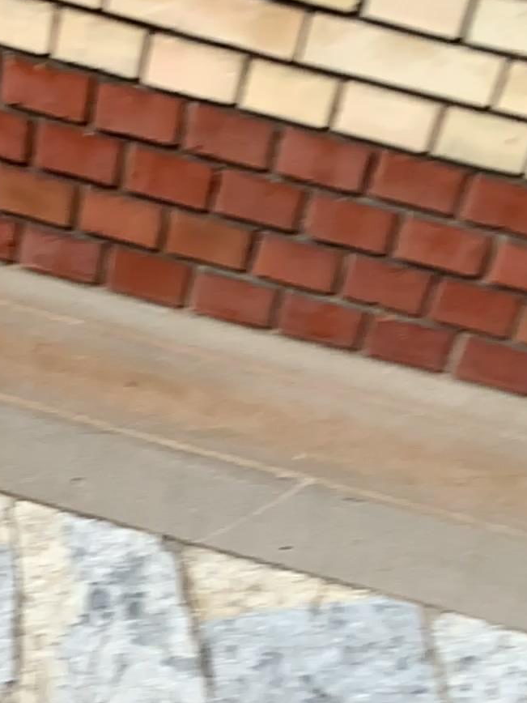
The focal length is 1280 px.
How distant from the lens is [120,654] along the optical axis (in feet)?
6.31

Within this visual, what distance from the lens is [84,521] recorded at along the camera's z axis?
1827 mm

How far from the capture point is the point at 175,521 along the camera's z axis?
5.96 feet

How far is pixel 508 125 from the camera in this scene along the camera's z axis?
167 cm

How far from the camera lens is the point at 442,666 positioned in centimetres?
189

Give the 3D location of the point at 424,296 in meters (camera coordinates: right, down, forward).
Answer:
(0.22, -0.07, 1.76)

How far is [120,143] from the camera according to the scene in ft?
5.61

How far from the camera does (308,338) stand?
5.91ft

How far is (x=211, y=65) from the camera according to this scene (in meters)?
1.66

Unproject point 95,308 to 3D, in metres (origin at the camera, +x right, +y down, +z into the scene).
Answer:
(-0.24, -0.06, 1.80)

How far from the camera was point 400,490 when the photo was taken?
5.90 ft
